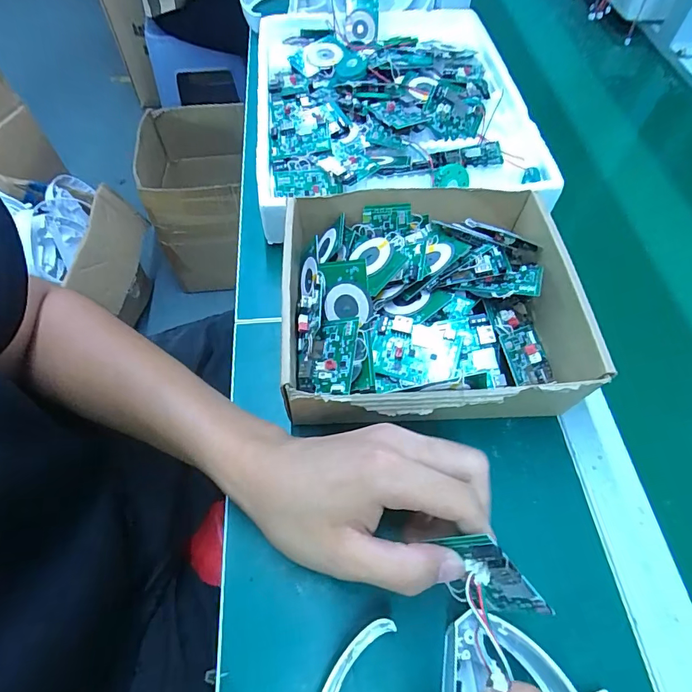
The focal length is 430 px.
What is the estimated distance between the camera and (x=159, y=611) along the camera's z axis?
0.405 m

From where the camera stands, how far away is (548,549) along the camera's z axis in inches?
11.25

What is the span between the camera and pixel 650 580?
0.905 feet

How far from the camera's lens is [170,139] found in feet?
3.950

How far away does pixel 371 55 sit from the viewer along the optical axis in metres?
0.476

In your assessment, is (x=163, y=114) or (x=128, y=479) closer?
(x=128, y=479)

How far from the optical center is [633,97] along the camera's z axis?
723 millimetres

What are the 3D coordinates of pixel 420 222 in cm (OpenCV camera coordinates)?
(6.5, -10.8, 37.5)

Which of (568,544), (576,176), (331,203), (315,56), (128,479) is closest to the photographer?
(568,544)

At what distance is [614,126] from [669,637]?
81.6 centimetres

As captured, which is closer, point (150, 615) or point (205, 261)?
point (150, 615)

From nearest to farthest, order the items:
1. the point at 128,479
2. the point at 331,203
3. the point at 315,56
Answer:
the point at 331,203 < the point at 128,479 < the point at 315,56

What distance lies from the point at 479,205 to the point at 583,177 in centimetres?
64.9

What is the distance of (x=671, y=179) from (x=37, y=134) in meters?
1.576

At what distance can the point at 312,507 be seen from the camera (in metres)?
0.218

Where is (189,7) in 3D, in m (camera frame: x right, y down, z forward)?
(-0.384, -0.830, 1.054)

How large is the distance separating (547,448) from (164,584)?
0.378 meters

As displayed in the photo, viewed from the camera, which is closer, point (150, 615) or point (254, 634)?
point (254, 634)

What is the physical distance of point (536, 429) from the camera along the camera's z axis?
324 mm

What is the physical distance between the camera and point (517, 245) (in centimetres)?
35.7

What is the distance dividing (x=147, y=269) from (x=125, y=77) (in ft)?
3.553

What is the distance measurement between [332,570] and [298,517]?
3.0 cm

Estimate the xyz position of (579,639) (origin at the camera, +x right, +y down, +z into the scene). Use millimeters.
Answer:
(142, 178, 261)
